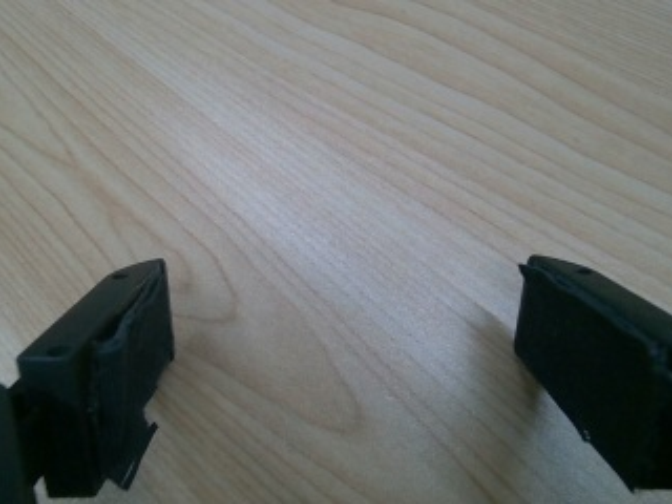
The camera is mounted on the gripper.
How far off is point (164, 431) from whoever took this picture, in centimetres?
9.1 centimetres.

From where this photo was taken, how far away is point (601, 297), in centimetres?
7.1 centimetres.

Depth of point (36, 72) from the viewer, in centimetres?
14.0 centimetres.

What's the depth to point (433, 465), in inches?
3.6 inches.

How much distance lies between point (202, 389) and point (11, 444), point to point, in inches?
2.0 inches.

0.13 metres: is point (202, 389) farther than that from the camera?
No.

